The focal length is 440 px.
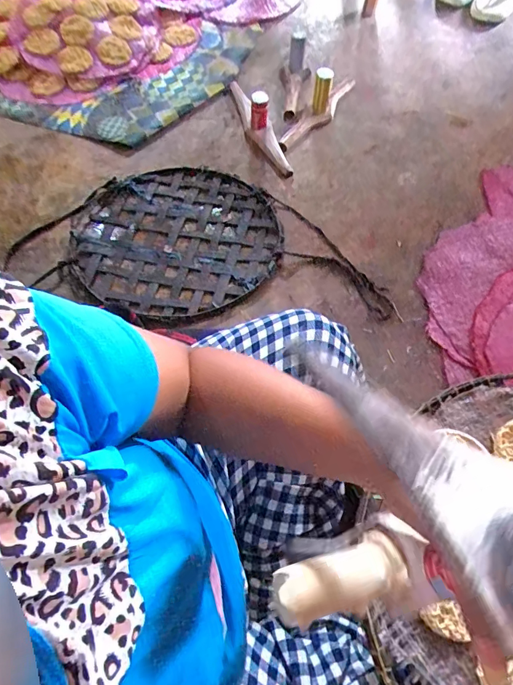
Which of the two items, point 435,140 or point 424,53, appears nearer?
point 435,140

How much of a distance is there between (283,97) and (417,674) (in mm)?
1114

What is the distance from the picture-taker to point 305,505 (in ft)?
1.631

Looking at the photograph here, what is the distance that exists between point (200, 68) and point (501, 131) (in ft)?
2.323

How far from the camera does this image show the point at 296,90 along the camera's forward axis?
1029 mm

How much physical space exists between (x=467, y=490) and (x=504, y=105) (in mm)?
1175

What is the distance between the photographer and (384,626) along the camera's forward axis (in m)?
0.382

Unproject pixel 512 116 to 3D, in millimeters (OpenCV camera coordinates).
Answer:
(597, -527, 1015)

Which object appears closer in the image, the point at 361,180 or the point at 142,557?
the point at 142,557

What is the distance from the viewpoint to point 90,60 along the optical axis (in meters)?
0.919

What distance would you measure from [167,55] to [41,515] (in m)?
1.142

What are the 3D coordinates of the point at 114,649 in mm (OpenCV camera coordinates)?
(-76, 164, 233)

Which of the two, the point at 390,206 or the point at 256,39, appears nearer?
the point at 390,206

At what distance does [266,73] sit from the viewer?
1080 mm

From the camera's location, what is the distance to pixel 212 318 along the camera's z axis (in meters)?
0.755

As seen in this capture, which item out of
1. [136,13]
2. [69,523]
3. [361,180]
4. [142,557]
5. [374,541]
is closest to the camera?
[69,523]

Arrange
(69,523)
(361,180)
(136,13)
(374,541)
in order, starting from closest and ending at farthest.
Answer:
1. (69,523)
2. (374,541)
3. (361,180)
4. (136,13)

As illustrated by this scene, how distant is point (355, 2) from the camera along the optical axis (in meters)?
1.194

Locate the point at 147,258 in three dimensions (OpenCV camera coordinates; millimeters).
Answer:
(-201, -156, 807)

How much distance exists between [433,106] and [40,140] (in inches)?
35.35

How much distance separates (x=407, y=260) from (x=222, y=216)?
368 millimetres

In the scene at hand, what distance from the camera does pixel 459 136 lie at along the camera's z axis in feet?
3.207

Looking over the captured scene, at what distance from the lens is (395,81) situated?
3.542 ft
